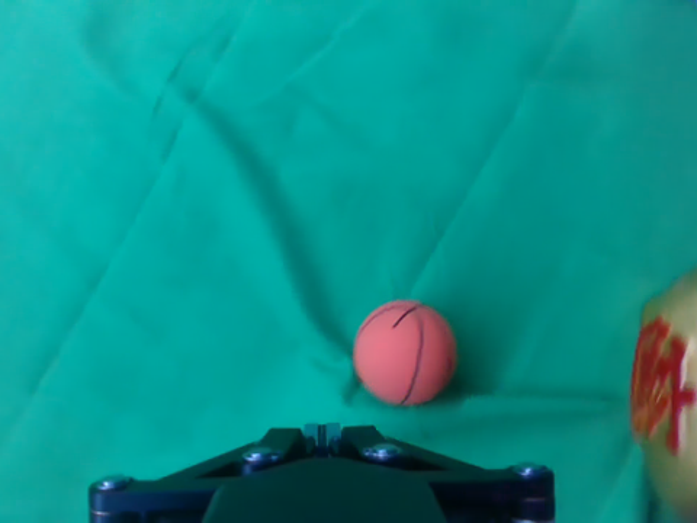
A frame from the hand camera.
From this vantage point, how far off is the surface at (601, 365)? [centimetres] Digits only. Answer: 41.9
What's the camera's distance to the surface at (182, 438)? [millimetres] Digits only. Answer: 417
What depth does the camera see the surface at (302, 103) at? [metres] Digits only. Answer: 0.418
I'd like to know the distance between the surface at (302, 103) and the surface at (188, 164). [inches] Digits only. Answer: 3.3
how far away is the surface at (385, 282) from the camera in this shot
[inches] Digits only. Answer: 16.5
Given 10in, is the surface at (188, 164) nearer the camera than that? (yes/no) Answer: no
